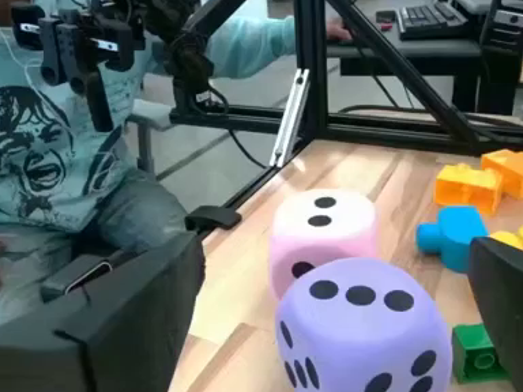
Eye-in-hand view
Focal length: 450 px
Q: Imagine walking toward the camera from a point far beyond both objects along its line of sight. Which would you reach first, the chunky blue plastic block near <444, 237> or the purple die near <362, 331>? Format: JSON
A: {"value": "the chunky blue plastic block"}
Q: If the purple die near <362, 331> tows the chunky blue plastic block near <444, 237> behind it, which way is the pair heading in the image, right or left? Format: JSON
A: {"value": "left"}
Q: Which way must the camera pan, left or right, for the purple die near <362, 331> to leave the frame without ever passing the middle? Format: JSON
A: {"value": "left"}
Q: With +z pointing forward from the camera, does the chunky blue plastic block near <444, 237> have the lesser z coordinate compared with the purple die near <362, 331>? Format: JSON
A: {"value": "no"}
